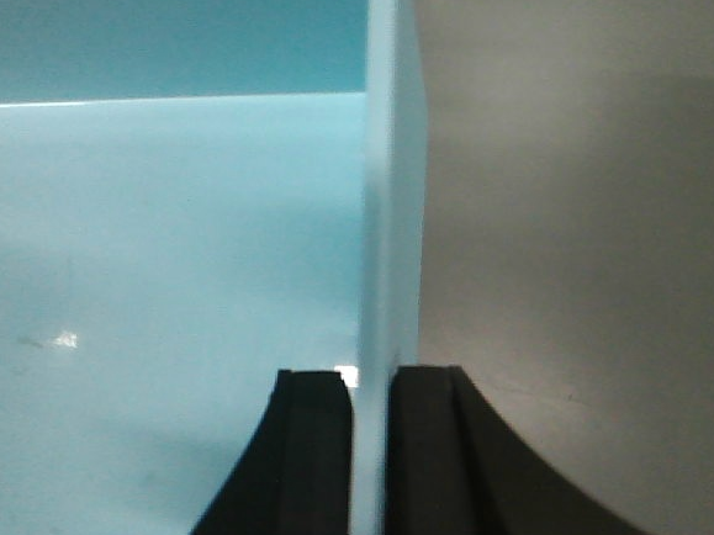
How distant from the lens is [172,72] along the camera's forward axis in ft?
0.746

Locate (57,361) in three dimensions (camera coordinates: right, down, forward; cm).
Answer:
(-11.3, 3.5, 23.4)

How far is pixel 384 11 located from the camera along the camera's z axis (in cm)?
11.0

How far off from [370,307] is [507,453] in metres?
0.036

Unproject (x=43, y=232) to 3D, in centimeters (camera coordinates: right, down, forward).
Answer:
(-11.5, -1.3, 22.7)

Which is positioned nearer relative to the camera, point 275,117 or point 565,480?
point 565,480

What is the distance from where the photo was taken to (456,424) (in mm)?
95

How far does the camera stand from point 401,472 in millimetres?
82

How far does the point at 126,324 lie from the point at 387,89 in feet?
0.531

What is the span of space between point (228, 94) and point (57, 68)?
2.48 inches

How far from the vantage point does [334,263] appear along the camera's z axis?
0.239 m

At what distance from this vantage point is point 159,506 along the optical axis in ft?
0.773

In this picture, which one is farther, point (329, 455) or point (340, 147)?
point (340, 147)

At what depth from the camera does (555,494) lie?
3.16 inches

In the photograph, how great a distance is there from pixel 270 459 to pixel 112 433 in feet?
0.550

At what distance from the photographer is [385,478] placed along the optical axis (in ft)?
0.320

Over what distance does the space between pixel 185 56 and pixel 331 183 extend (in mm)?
70

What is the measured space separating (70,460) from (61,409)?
0.063 ft

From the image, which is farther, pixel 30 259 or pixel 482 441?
pixel 30 259

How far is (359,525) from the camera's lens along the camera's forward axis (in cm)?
9.3

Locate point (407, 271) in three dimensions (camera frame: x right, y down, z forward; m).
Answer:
(0.016, 0.001, 0.189)
